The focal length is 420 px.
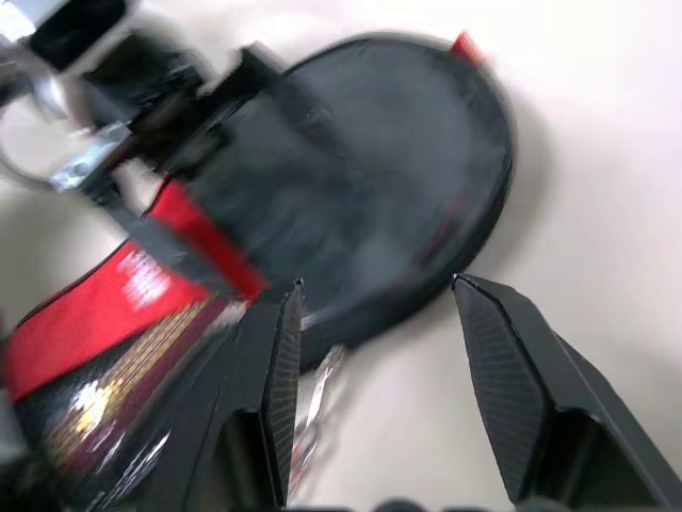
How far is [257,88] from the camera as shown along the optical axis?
192 millimetres

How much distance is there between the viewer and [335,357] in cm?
17.8

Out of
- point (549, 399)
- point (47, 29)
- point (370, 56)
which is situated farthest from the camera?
point (370, 56)

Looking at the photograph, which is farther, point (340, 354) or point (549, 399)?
point (340, 354)

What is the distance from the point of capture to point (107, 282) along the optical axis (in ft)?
0.663

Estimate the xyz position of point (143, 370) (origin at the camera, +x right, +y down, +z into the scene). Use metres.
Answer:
(-0.082, 0.049, 0.179)

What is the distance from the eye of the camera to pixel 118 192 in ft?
0.541

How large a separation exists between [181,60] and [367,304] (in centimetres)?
12.6

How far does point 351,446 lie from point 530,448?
0.107 m

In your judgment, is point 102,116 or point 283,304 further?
point 102,116

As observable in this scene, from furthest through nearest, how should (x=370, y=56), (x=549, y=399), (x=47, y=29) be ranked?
(x=370, y=56) → (x=47, y=29) → (x=549, y=399)

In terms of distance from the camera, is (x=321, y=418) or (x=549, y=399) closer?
(x=549, y=399)

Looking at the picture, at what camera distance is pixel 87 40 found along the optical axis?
0.548 feet

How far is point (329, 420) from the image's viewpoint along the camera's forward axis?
169mm

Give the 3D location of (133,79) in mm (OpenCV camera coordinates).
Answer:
(-79, -69, 164)

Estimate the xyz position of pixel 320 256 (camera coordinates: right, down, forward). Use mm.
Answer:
(-7, 0, 189)

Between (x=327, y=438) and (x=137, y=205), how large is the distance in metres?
0.118

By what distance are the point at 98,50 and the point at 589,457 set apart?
20.6cm

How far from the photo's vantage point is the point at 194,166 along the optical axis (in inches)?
7.62

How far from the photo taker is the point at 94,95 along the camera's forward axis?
0.535 ft

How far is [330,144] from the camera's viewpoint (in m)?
0.202

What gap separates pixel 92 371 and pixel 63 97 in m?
0.121

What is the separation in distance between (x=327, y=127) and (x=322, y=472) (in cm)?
14.4
